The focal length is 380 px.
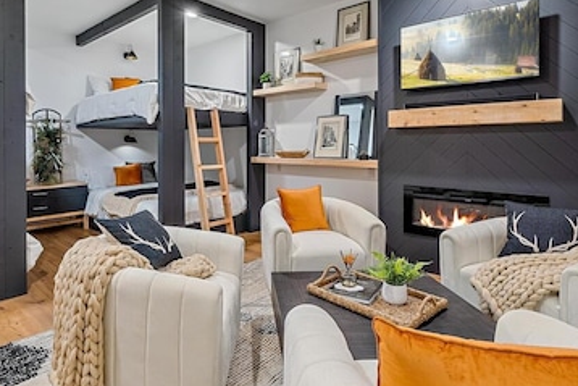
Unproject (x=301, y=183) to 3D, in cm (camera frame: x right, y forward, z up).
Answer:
(11, 455, 15)

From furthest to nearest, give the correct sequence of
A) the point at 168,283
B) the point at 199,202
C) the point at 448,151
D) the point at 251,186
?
the point at 251,186
the point at 199,202
the point at 448,151
the point at 168,283

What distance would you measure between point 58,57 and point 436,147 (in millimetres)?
4912

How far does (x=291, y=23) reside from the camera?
4403 mm

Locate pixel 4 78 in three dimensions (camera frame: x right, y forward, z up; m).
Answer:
(-2.05, 2.46, 0.82)

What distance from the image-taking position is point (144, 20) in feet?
14.6

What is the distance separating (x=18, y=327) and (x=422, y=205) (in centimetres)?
319

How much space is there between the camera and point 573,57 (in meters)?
2.72

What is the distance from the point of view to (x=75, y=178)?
516 centimetres

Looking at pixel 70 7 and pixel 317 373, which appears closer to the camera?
pixel 317 373

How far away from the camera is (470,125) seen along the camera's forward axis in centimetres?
313

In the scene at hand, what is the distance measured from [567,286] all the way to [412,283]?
66cm

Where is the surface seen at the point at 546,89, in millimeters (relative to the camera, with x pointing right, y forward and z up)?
(1816, 2839, 764)

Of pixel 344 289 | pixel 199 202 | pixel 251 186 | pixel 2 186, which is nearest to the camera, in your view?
pixel 344 289

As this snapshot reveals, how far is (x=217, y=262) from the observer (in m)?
2.17

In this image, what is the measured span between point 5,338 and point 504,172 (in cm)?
359

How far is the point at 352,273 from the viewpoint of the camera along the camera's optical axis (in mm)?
2067

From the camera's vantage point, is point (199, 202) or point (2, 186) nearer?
point (2, 186)

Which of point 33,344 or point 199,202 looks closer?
point 33,344

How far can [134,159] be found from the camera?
571 centimetres

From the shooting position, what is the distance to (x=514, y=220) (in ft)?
8.22

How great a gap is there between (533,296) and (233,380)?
1.49 meters

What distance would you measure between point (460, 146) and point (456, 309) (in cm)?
182
